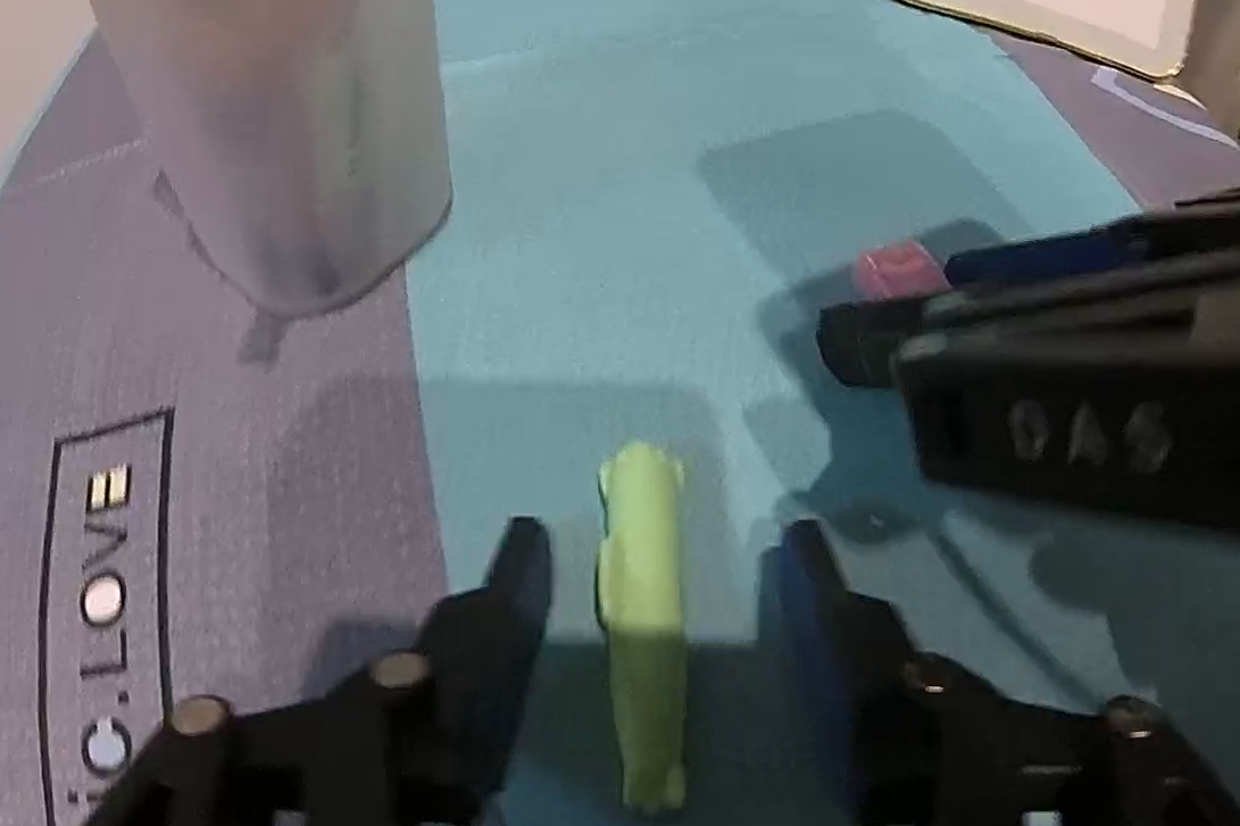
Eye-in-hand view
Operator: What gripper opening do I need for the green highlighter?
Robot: 0.014 meters
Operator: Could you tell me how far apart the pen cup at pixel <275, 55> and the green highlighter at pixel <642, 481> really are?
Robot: 0.106 meters
